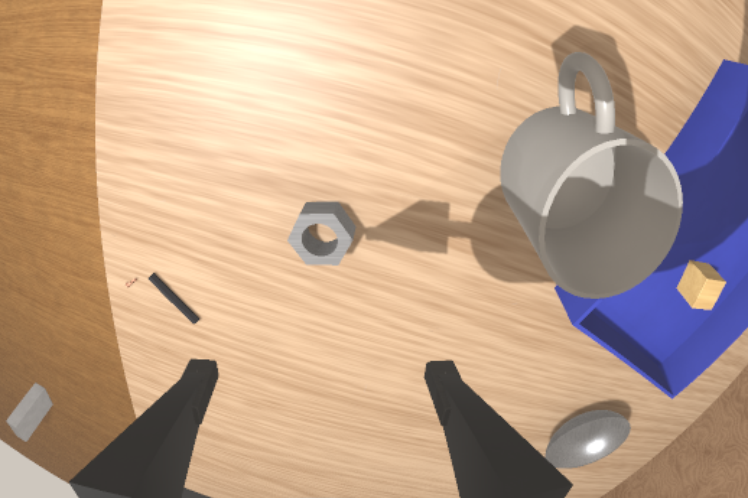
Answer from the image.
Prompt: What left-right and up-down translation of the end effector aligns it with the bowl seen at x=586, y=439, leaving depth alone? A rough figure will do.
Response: Move 0.31 meters to the right and 0.23 meters down.

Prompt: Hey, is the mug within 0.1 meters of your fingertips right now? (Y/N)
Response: N

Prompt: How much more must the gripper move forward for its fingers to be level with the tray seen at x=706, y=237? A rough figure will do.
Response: 0.08 meters forward.

